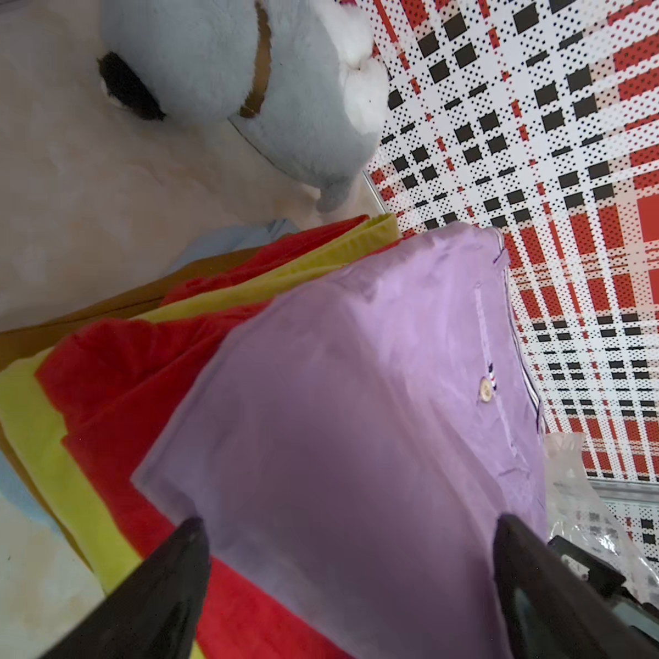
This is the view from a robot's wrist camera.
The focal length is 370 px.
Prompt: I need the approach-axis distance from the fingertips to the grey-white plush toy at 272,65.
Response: 11.4 inches

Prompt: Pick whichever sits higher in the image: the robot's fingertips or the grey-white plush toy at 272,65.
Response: the grey-white plush toy at 272,65

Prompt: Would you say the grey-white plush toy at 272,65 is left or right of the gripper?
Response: left

